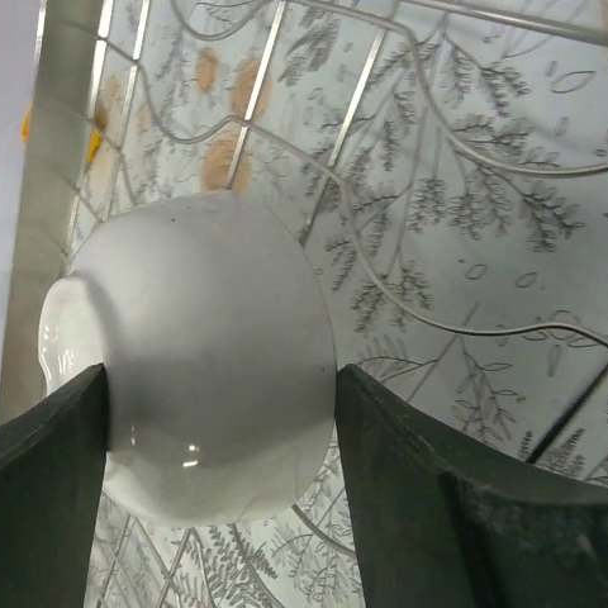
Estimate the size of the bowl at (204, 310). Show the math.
Actual size ≈ 8.8 cm
Edge pixels: (162, 201), (216, 523)
Size in the image = √((216 − 162)² + (523 − 201)²) = 326 px
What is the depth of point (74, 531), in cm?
10.9
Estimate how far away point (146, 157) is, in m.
0.326
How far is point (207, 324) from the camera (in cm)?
12.9
